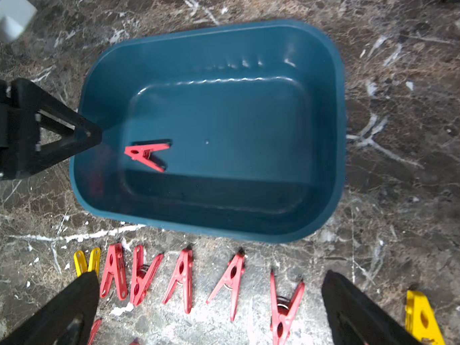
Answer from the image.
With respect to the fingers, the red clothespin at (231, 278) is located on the right.
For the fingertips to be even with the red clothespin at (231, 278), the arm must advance 8.1 centimetres.
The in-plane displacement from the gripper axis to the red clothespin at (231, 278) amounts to 2.0 centimetres right and 11.0 centimetres down.
